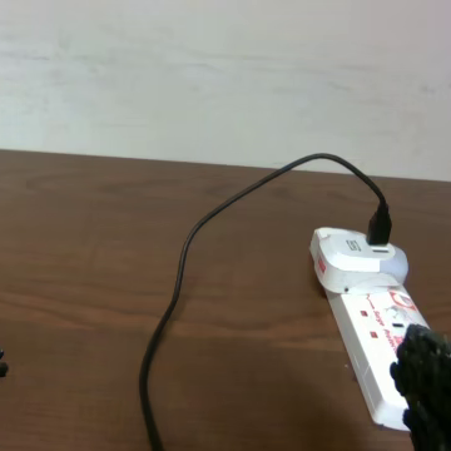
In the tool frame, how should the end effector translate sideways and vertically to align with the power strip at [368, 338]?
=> Right by 133 mm; down by 125 mm
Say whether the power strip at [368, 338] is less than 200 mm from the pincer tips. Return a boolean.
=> False
